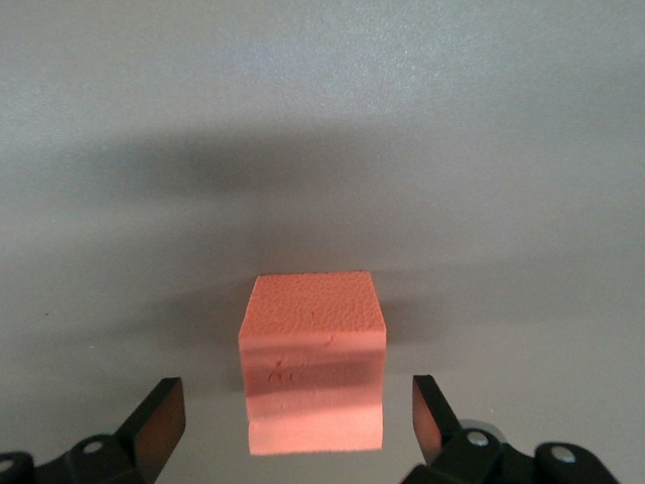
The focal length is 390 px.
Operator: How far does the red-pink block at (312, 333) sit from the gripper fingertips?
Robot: ~3.1 centimetres
